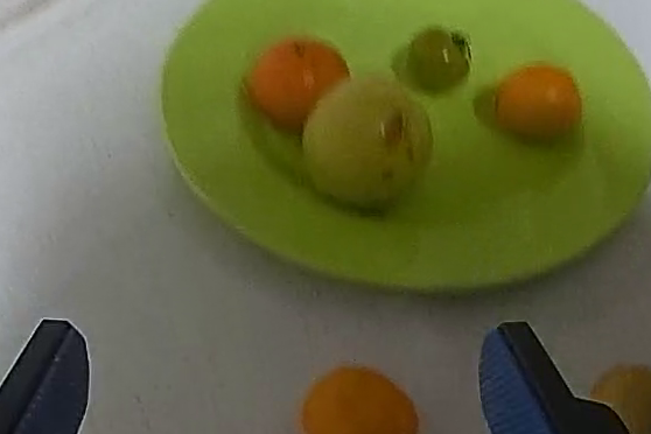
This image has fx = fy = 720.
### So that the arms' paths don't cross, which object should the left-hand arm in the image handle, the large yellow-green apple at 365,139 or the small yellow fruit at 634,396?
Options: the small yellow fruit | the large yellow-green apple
the large yellow-green apple

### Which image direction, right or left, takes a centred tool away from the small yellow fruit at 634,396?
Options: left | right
left

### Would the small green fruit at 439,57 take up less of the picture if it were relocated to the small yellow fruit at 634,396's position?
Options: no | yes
no

